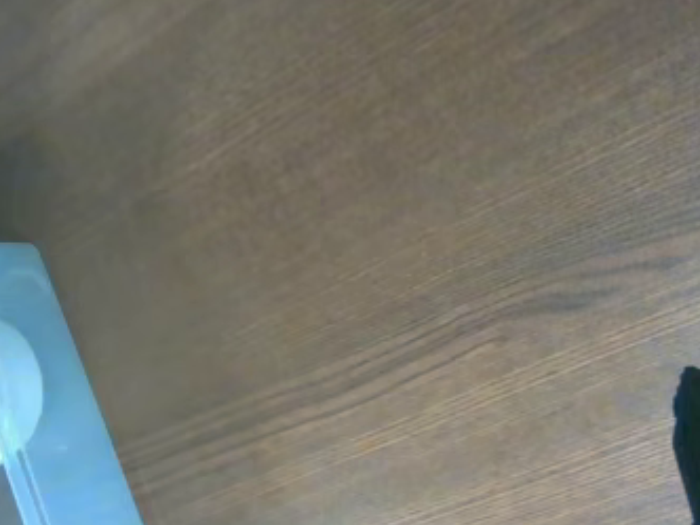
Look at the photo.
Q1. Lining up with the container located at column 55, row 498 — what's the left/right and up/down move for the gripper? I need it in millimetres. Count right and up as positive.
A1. (-155, -277)

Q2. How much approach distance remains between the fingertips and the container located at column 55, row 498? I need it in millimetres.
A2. 210

